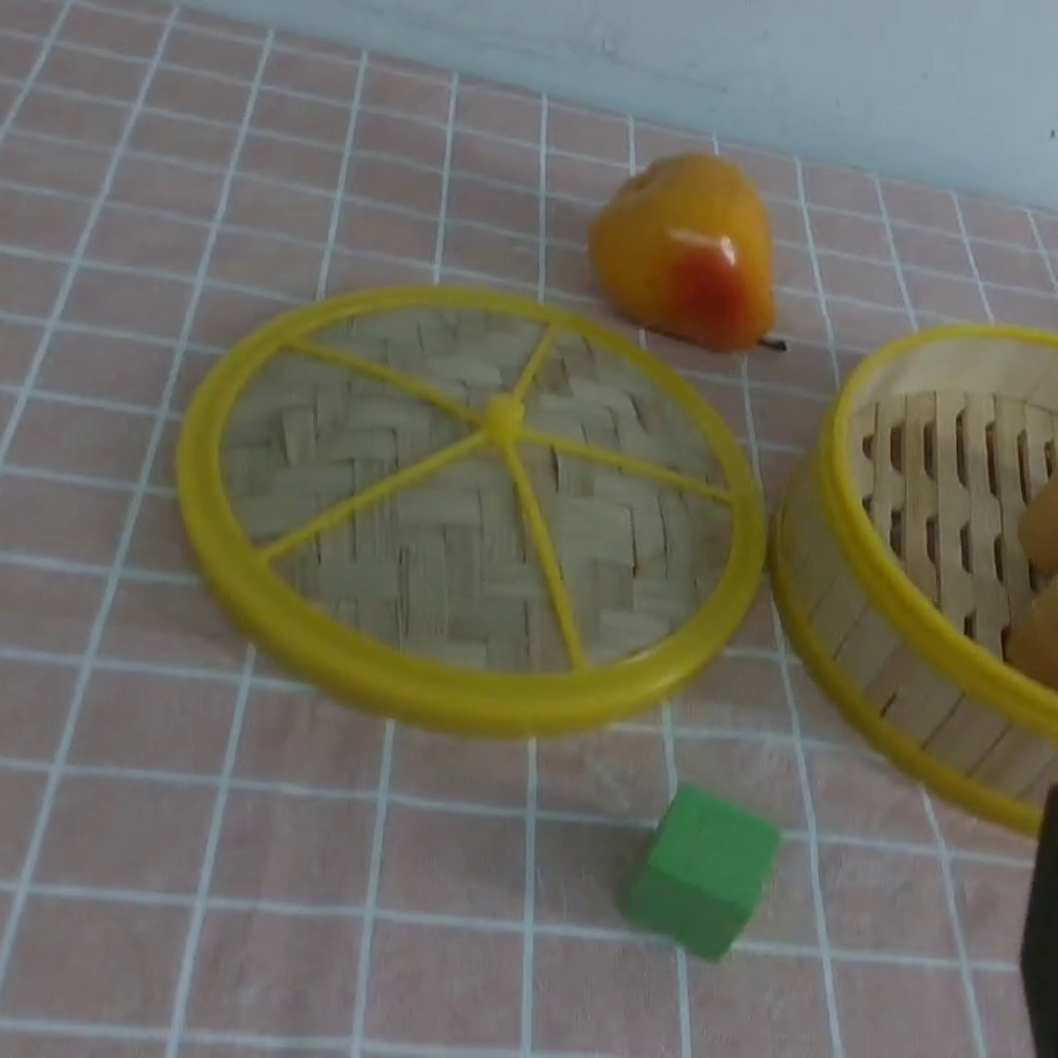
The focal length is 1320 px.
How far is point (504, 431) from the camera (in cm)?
49.9
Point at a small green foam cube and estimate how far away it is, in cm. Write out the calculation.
Location: (692, 894)
Edge pixels: (671, 936), (737, 807)
Size in the image = √((737 - 671)² + (936 - 807)²) = 145 px
Physical size ≈ 4.6 cm
Distance from the camera = focal length × physical size / size in the image = 1320 × 4.6 / 145 = 41.9 cm
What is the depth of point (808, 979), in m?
0.425
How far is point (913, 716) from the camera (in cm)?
47.8
